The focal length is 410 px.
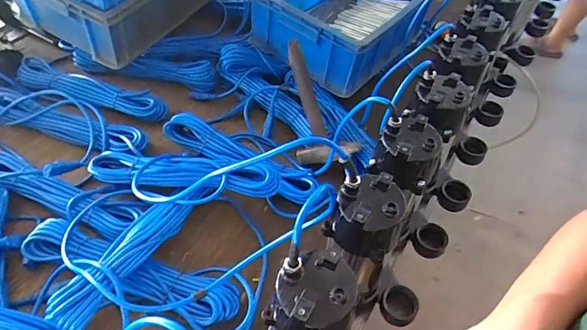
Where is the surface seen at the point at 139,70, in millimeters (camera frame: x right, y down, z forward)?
(-368, -228, 981)

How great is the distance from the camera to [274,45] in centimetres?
96.4

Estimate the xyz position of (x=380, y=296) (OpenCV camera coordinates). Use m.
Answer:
(0.139, 0.209, 0.641)

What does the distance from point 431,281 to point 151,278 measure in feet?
4.065

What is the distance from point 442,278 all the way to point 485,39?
1.087 metres

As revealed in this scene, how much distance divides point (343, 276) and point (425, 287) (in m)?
1.258

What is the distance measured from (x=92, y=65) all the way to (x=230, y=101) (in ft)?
1.140

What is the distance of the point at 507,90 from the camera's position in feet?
3.387

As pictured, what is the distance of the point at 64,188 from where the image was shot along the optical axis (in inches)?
28.88

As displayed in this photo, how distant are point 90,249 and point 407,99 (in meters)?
0.571

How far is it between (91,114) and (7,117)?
0.627 ft

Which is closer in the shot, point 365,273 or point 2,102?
point 365,273

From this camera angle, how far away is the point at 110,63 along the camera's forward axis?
0.923 metres

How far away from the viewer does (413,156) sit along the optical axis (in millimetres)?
555

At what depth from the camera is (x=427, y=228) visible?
72.3 centimetres

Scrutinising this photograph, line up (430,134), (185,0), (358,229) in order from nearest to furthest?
(358,229) < (430,134) < (185,0)

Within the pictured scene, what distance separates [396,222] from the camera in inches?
19.13

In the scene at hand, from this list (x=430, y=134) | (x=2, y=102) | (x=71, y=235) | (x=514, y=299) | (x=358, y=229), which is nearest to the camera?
(x=514, y=299)

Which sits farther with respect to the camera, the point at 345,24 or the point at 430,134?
the point at 345,24

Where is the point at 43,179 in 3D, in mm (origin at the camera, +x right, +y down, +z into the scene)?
(-451, 26, 740)

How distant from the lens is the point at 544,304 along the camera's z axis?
0.313m

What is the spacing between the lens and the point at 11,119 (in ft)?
2.838

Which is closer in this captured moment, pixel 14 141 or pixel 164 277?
pixel 164 277
